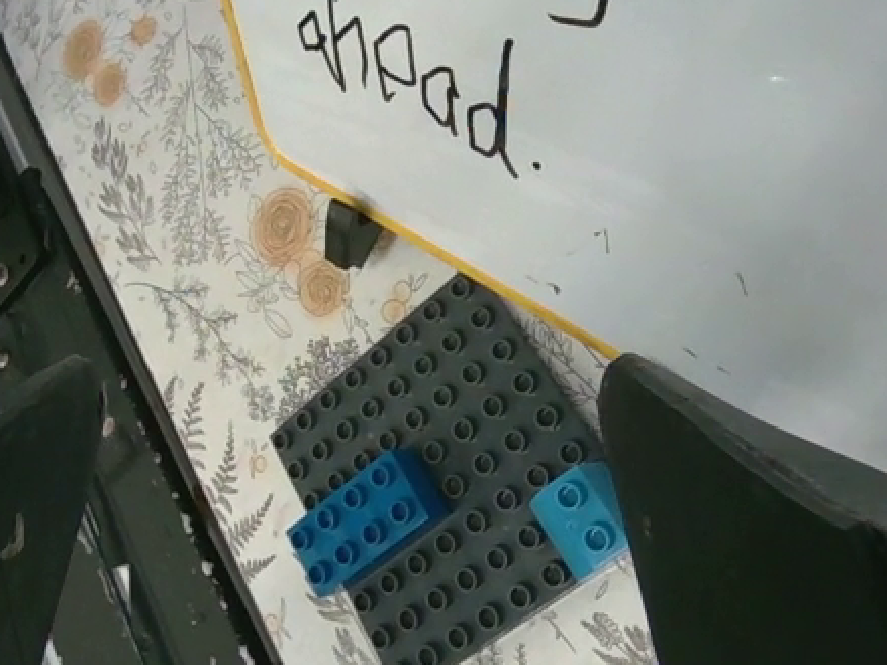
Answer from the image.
[request] Is the separation between the board seen at (x=728, y=39) and the tool tip below 6 cm? True or false?
[reply] false
